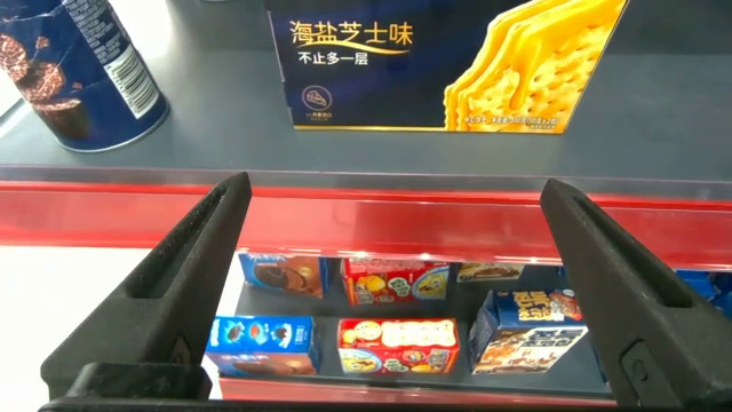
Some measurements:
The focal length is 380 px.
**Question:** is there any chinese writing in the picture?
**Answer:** yes, there is

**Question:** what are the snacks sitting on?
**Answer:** dark grey shelves with red edges

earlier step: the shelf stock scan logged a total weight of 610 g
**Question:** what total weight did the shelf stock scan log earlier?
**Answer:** the scan logged a total weight of 610 g.

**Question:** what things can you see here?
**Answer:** snack boxes, a blue can, shelves, gripper fingers

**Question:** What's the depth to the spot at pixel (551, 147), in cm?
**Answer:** The spot at pixel (551, 147) sits 20.1 cm from the camera.

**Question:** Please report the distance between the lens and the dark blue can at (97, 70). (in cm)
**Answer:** The dark blue can at (97, 70) has a depth from the camera of 17.8 cm.

